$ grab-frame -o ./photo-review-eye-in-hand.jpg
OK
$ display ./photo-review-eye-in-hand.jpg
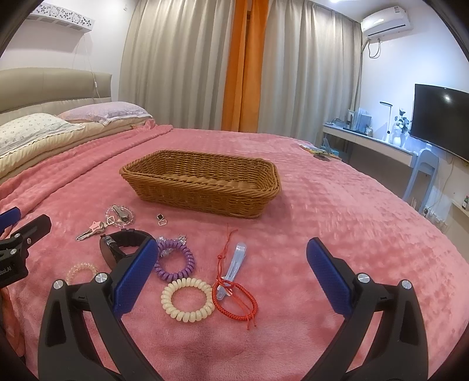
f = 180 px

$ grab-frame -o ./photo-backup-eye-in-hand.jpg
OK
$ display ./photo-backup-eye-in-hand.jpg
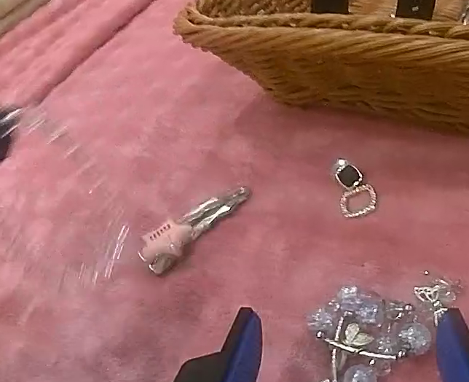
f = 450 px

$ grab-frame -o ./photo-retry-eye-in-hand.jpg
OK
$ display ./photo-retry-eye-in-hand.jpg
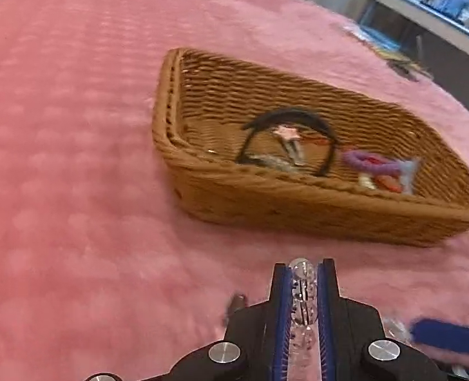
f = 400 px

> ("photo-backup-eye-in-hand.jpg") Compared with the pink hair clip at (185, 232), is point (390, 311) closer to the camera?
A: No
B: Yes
B
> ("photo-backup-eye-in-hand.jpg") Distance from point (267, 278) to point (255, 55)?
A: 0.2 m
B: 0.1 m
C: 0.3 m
B
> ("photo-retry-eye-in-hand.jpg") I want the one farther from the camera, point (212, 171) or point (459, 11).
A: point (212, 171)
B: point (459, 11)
B
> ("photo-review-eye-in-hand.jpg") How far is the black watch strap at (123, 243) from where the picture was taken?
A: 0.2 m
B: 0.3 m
A
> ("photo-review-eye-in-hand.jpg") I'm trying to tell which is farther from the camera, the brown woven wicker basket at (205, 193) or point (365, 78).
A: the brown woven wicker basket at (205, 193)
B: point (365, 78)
B
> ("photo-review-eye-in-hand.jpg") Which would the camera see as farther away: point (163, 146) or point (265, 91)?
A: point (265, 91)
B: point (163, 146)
A
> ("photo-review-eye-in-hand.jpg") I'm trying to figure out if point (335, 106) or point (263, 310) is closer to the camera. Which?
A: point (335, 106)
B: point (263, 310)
B
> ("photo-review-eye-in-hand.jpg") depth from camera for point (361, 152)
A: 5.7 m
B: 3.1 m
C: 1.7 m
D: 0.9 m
C
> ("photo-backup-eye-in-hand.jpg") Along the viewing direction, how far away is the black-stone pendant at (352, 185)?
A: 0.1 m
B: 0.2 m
B
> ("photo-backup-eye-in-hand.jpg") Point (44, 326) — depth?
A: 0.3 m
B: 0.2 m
B
